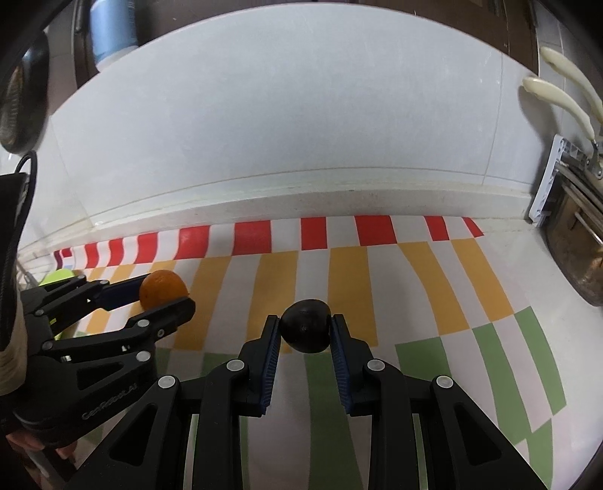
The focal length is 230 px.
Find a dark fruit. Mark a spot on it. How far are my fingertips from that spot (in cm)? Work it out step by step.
Where the fingertips would meet: pixel (307, 323), depth ≈ 12.9 cm
Dark fruit: pixel (306, 329), depth ≈ 10.5 cm
Ahead = object depth - fingertip depth = 10.5 - 12.9 = -2.4 cm
Right of the fingertips ≈ 0.0 cm
Down from the fingertips ≈ -0.4 cm
Total distance = sqrt(ahead^2 + right^2 + down^2) = sqrt((-2.4)^2 + 0.0^2 + (-0.4)^2) = 2.4 cm
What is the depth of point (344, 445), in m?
0.108
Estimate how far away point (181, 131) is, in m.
0.190
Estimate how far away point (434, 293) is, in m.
0.185
